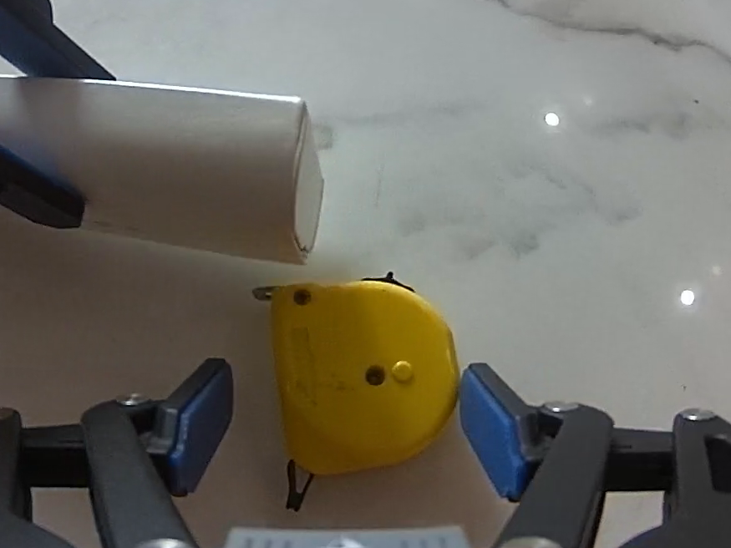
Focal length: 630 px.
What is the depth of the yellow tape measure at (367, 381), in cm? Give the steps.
Real size ~ 4.4 cm
Endpoints: (356, 281), (377, 467)
Size in the image = sqrt((377 - 356)**2 + (467 - 281)**2) = 187 px
Depth = focal length * real size / size in the image = 630 * 4.4 / 187 = 14.8 cm
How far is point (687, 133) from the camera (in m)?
0.226
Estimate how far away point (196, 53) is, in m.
0.231
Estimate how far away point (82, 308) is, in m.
0.189
